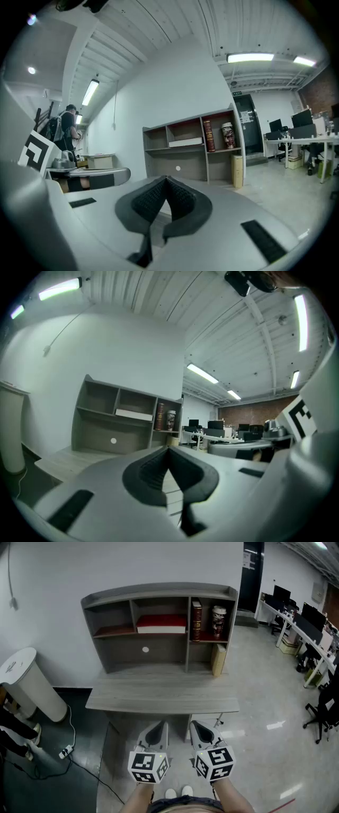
Prompt: Along the optical axis, what's the offset from the surface at [193, 74] to the surface at [118, 143]? Report lengths in centimeters.
Response: 58.3 cm

Prompt: By how much does the camera's distance to the surface at [199, 148] exceed its distance to the upright book located at [208, 136]? Report lengths in centimeters.
Response: 16.8 cm

Prompt: I want to know how far the upright book located at [208, 136] is from the surface at [118, 143]. Report lengths in centimeters.
Response: 145.0 cm

Prompt: Tell me the distance from the viewpoint to the surface at [225, 90]. Report lengths in centimeters.
Response: 59.8 cm

Prompt: Kindly provide the distance between the surface at [199, 148] and the surface at [193, 74]. Report lengths in centimeters.
Response: 79.8 cm

Prompt: Estimate the camera's range to the surface at [118, 77]. Report lengths in centimeters.
Response: 158.4 cm

